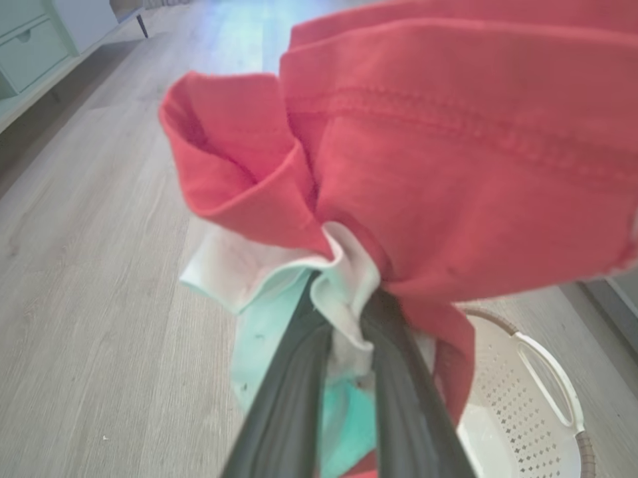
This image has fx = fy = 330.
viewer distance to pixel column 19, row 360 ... 62cm
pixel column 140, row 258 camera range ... 76cm
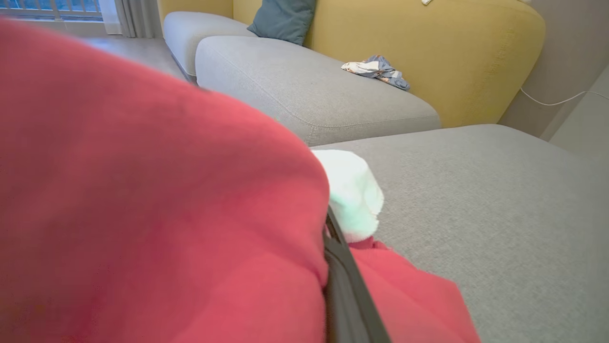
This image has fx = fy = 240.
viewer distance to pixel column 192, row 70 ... 135cm
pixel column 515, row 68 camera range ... 70cm
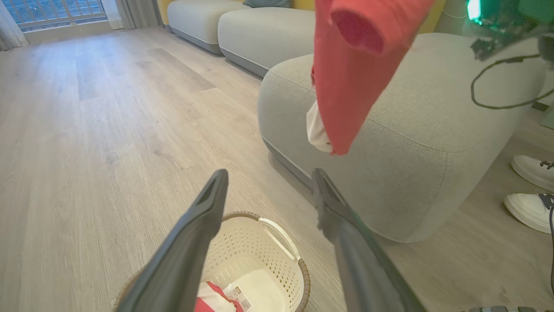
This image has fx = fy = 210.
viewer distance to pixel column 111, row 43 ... 214cm
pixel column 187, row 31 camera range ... 198cm
